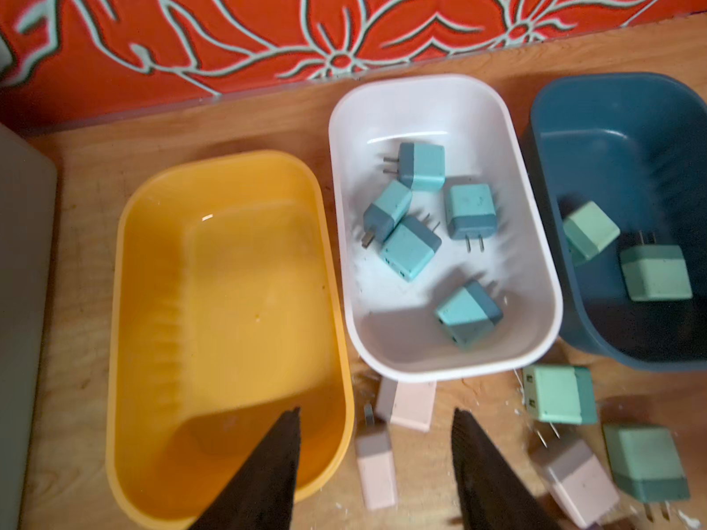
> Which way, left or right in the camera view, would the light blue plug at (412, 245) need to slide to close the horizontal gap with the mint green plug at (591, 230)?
right
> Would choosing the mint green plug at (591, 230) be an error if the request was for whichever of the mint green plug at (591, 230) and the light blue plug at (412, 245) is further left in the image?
yes
